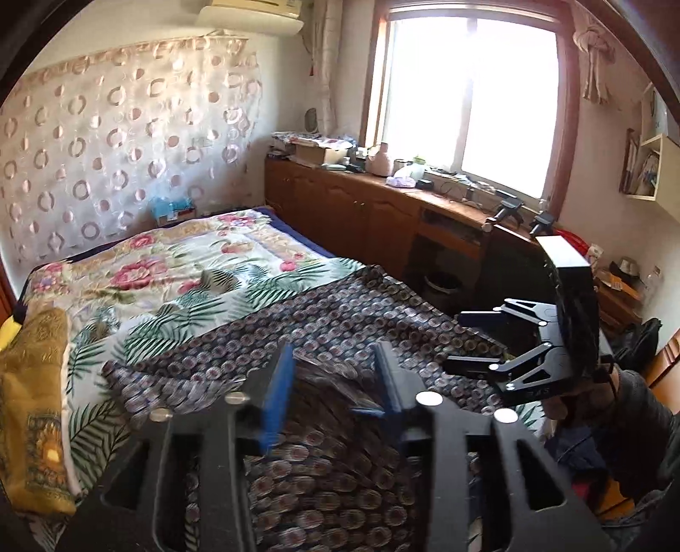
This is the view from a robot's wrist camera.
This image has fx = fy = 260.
the spot at pixel (121,403) z distance from camera - 0.188 metres
the spot at pixel (231,226) z distance from camera - 1.256 metres
distance camera to the spot at pixel (403,351) - 0.307 metres
distance between the spot at pixel (153,99) and the spot at pixel (509,263) - 2.188 metres
the spot at pixel (153,99) z distance from camera - 1.108 metres
estimated 3D distance, the spot at pixel (403,351) to the spot at pixel (504,377) - 0.157 metres
the spot at pixel (281,328) compared to the spot at pixel (509,263), nearer - The spot at pixel (281,328)
